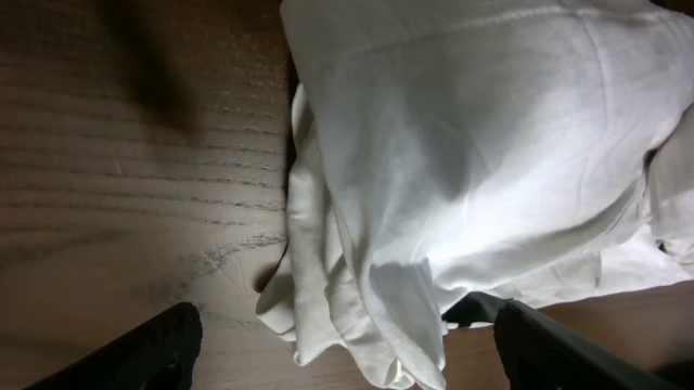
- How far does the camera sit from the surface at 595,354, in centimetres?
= 6.4
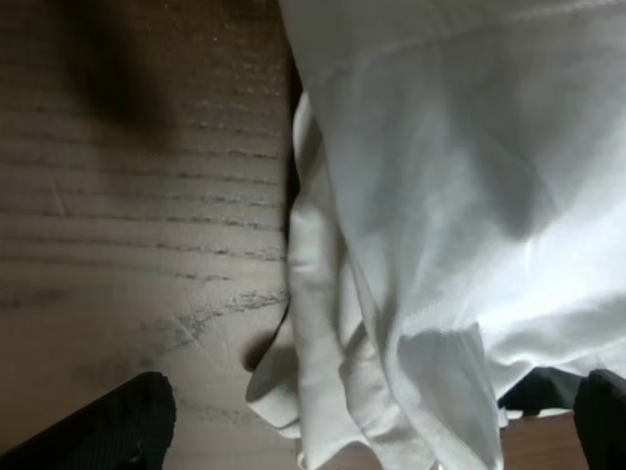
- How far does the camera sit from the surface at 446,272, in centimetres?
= 11.5
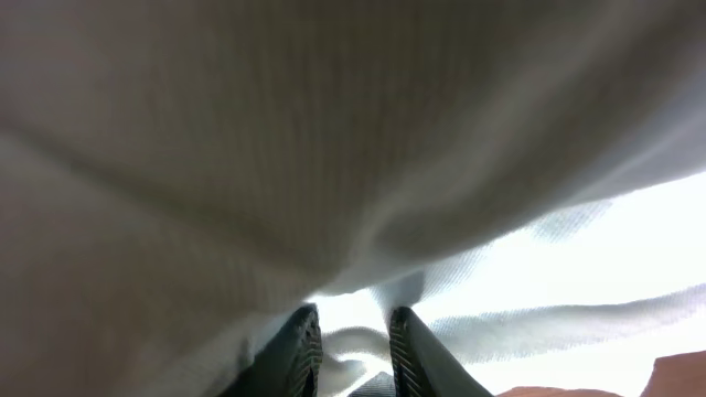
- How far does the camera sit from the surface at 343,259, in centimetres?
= 9.1
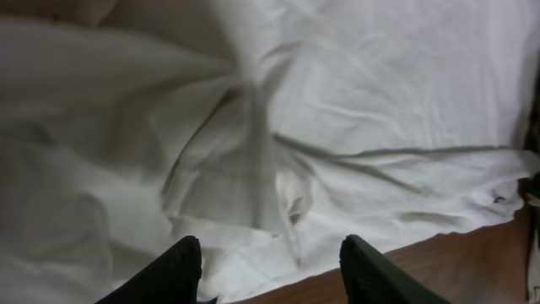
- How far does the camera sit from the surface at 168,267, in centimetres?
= 6.9
